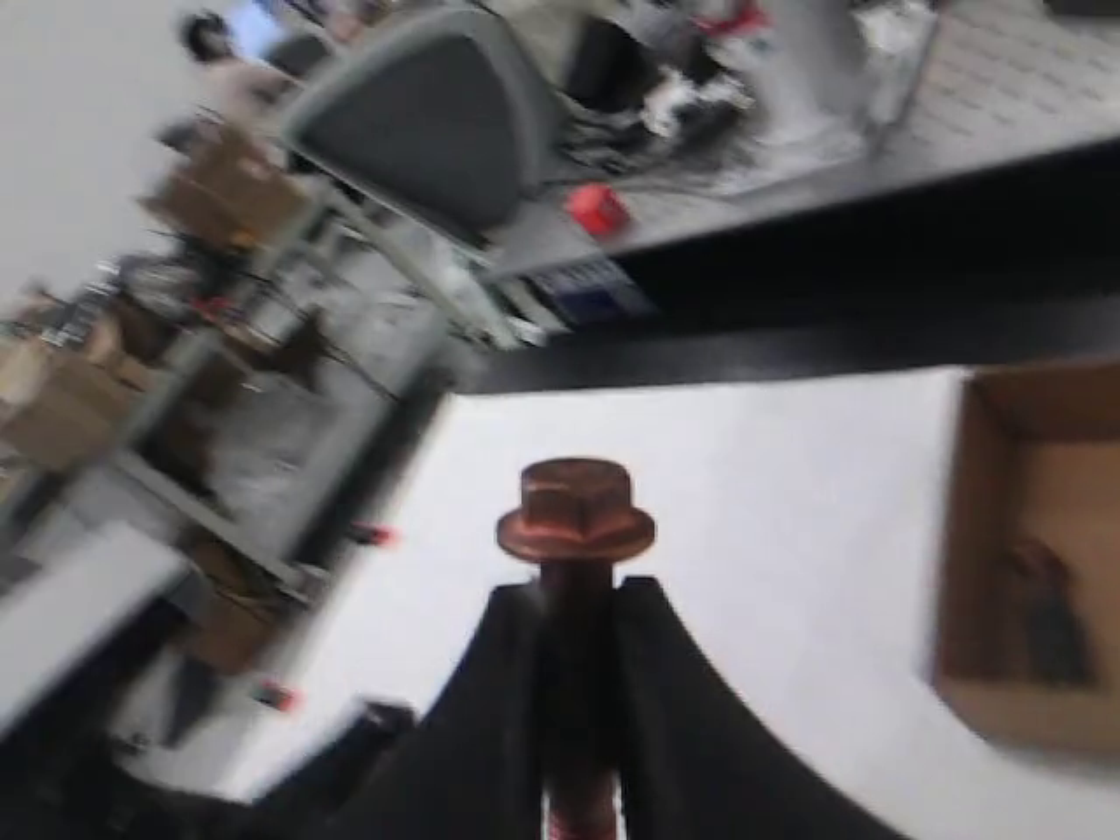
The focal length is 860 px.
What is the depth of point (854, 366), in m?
0.55
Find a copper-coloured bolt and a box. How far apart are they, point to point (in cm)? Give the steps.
Copper-coloured bolt: at (578, 524), depth ~ 9.7 cm
Box: at (1036, 459), depth ~ 41.8 cm
Difference in the image plane ~ 22.6 cm
Depth difference = 41.8 - 9.7 = 32.1 cm
Distance = sqrt(difference in the image plane**2 + depth difference**2) = sqrt(22.6**2 + 32.1**2) = 39.3 cm
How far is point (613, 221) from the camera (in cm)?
73.3
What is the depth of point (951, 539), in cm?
37.0
